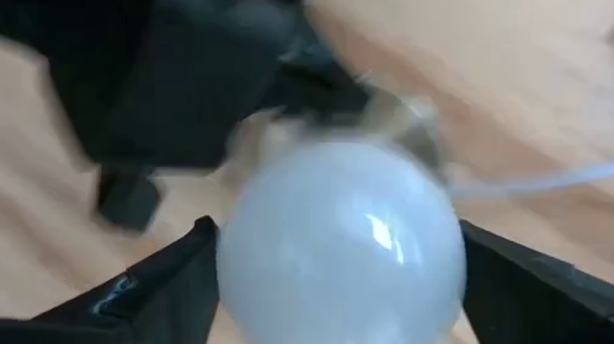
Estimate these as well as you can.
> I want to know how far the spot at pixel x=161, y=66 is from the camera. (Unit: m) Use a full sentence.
From where the picture was taken, the spot at pixel x=161, y=66 is about 0.077 m away.
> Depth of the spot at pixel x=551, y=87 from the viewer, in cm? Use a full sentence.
Along the camera's viewing axis, the spot at pixel x=551, y=87 is 20.3 cm out.
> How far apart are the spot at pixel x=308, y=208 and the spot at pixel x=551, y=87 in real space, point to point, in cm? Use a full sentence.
The spot at pixel x=551, y=87 lies at a distance from the spot at pixel x=308, y=208 of about 17.9 cm.
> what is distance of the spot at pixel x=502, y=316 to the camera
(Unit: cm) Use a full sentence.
From where the picture was taken, the spot at pixel x=502, y=316 is about 8.2 cm away.
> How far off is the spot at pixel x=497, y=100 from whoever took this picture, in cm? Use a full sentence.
The z-distance from the camera to the spot at pixel x=497, y=100 is 20.9 cm.
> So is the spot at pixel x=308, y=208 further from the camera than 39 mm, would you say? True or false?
True.
